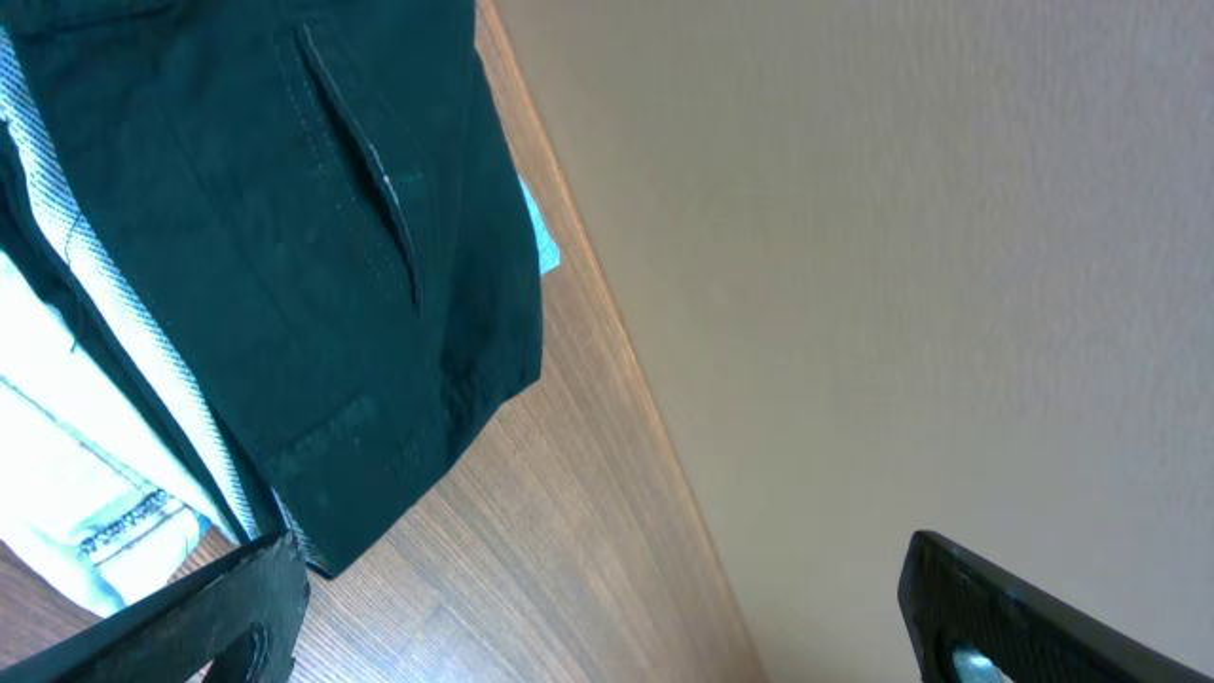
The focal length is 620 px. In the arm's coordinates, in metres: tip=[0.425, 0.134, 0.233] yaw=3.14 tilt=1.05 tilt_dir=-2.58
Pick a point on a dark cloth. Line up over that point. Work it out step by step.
Dark cloth: pixel (275, 129)
Spot straight below the gripper: (99, 441)
Error right in the picture ≈ 0.042 m
Error up in the picture ≈ 0.117 m
Picture right, in the arm's axes = (cos(yaw), sin(yaw)) = (cos(3.14), sin(3.14)) = (-1.000, 0.002)
Picture up, in the arm's axes = (-sin(yaw), cos(yaw)) = (-0.002, -1.000)
Move = error right * picture right + error up * picture up = 0.042 * (-1.000, 0.002) + 0.117 * (-0.002, -1.000) = (-0.042, -0.117) m
Target = tip + move = (0.425, 0.134) + (-0.042, -0.117) = (0.383, 0.017) m
Length of the move = sqrt((-0.042)^2 + (-0.117)^2) = 0.124 m
Already lined up (within 0.02 m)? 0.124 >= 0.02, so no
